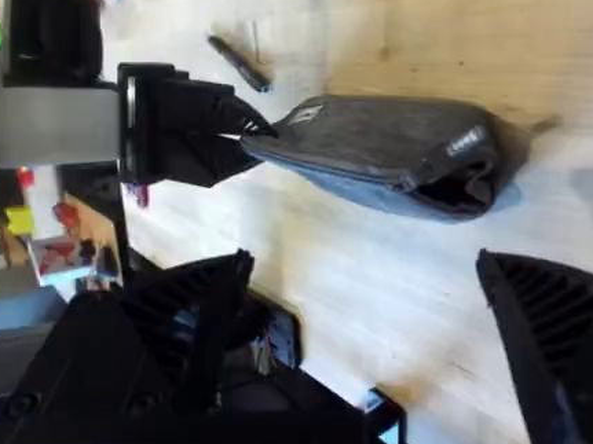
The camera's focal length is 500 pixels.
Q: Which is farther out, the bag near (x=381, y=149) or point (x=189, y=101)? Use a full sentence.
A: Of the bag near (x=381, y=149) and point (x=189, y=101), the one farther from the camera is point (x=189, y=101).
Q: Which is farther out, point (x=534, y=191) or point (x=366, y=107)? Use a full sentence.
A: Of point (x=534, y=191) and point (x=366, y=107), the one farther from the camera is point (x=366, y=107).
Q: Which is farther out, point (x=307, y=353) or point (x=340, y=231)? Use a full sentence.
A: Of point (x=307, y=353) and point (x=340, y=231), the one farther from the camera is point (x=307, y=353).
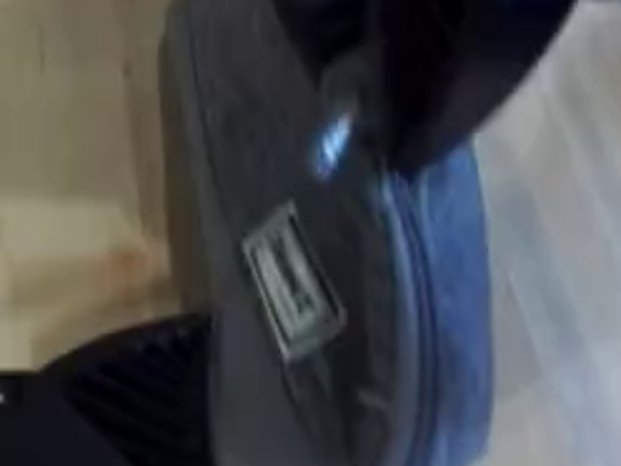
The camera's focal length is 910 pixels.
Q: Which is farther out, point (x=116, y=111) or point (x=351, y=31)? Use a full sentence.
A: Of point (x=116, y=111) and point (x=351, y=31), the one farther from the camera is point (x=116, y=111).
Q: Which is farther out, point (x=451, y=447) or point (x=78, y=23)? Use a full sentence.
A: Of point (x=451, y=447) and point (x=78, y=23), the one farther from the camera is point (x=78, y=23).
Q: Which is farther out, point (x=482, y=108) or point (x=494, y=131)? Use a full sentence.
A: Of point (x=482, y=108) and point (x=494, y=131), the one farther from the camera is point (x=494, y=131).
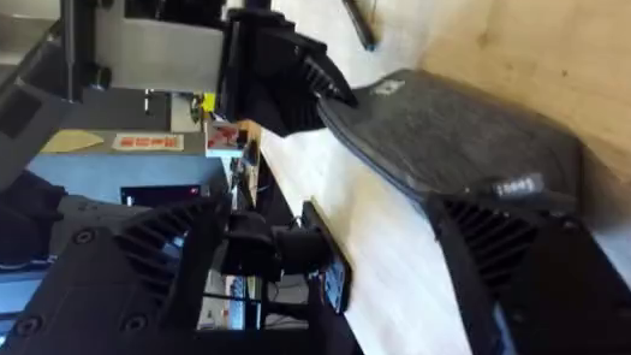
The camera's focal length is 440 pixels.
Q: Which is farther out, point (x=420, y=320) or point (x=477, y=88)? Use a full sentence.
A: Of point (x=420, y=320) and point (x=477, y=88), the one farther from the camera is point (x=420, y=320).
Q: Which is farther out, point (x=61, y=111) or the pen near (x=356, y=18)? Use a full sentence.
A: Of point (x=61, y=111) and the pen near (x=356, y=18), the one farther from the camera is the pen near (x=356, y=18).
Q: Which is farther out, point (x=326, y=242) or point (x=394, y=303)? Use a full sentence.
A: Of point (x=326, y=242) and point (x=394, y=303), the one farther from the camera is point (x=326, y=242).
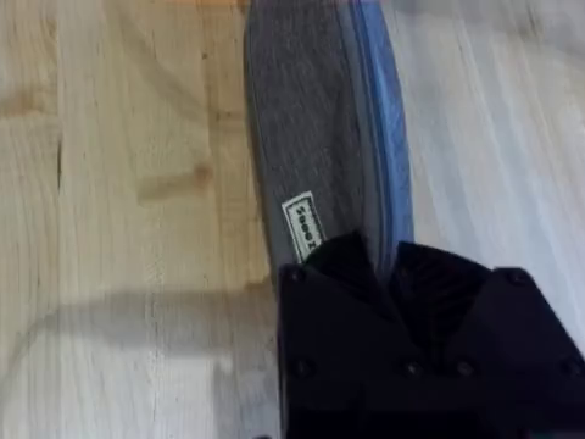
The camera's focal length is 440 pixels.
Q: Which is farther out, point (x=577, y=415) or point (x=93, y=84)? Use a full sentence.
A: Of point (x=577, y=415) and point (x=93, y=84), the one farther from the camera is point (x=93, y=84).
